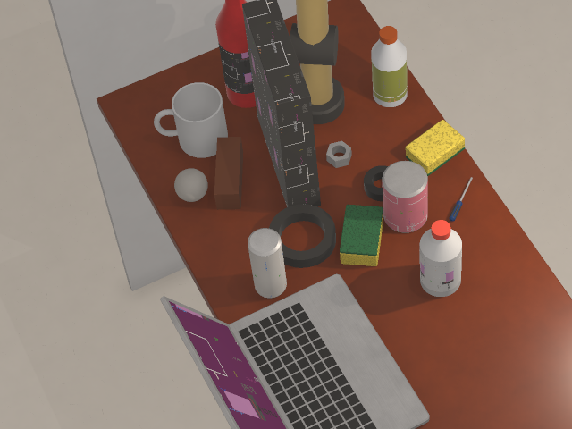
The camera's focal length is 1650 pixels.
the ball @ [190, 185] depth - 2.77 meters
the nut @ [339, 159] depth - 2.81 meters
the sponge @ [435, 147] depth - 2.80 meters
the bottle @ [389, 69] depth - 2.81 meters
